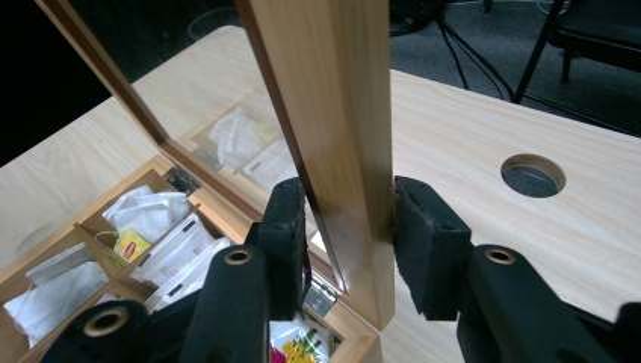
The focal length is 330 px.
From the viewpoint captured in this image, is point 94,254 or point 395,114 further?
point 395,114

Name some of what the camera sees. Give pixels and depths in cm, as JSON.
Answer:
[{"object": "rail", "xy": [333, 91], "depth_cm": 6.1}]

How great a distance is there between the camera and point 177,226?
8.88 inches

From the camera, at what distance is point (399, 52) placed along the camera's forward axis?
154.4cm

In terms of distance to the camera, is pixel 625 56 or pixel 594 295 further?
pixel 625 56

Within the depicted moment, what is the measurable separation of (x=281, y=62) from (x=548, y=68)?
159.3cm

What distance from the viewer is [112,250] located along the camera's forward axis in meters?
0.25

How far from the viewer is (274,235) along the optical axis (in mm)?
73

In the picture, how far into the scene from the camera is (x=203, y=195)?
0.787 ft

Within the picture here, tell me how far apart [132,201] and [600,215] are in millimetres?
366

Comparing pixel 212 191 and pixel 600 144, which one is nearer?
pixel 212 191

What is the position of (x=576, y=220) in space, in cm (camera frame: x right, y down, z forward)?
(20.2, 3.1, 25.6)

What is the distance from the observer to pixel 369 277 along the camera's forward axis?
110 mm

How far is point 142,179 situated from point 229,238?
10.5cm

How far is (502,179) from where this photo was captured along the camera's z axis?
0.29 meters

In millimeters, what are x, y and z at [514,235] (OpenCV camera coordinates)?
(153, 43, 257)

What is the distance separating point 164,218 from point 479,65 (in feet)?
4.84

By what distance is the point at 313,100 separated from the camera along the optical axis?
6.6 cm
